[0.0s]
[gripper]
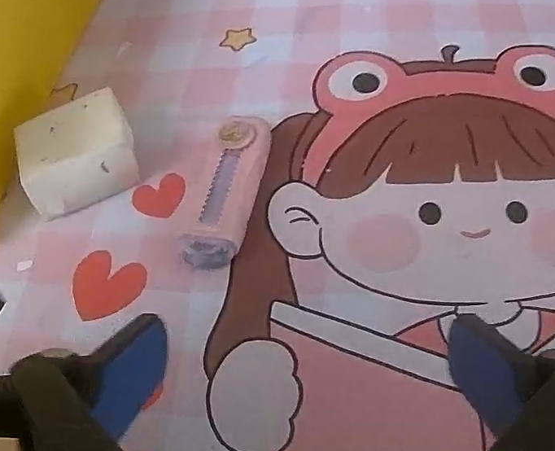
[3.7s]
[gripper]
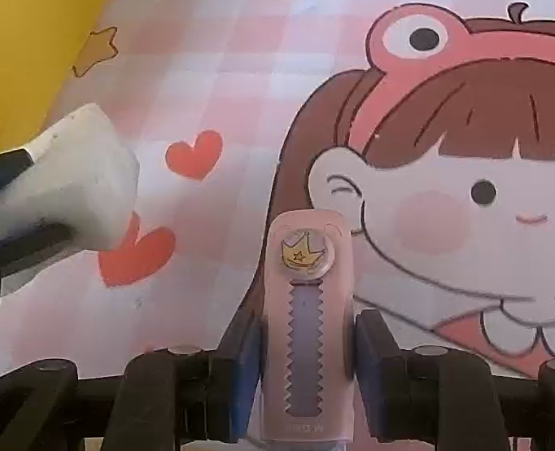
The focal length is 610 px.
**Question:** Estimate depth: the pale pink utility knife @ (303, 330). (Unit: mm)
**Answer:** 144

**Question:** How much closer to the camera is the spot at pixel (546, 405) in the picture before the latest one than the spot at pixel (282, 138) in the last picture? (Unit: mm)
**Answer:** 172

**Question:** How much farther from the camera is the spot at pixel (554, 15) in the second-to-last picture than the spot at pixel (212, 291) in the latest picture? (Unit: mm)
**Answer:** 85

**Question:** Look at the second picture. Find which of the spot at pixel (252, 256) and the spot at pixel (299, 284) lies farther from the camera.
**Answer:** spot at pixel (252, 256)

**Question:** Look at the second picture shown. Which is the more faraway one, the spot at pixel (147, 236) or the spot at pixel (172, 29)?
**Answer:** spot at pixel (172, 29)

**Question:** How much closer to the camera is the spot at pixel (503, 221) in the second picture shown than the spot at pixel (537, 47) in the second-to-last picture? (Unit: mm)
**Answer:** 83

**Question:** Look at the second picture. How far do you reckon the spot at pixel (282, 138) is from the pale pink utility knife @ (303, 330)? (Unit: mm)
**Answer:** 124

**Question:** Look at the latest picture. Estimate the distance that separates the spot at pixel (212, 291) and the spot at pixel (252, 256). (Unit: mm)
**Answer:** 20

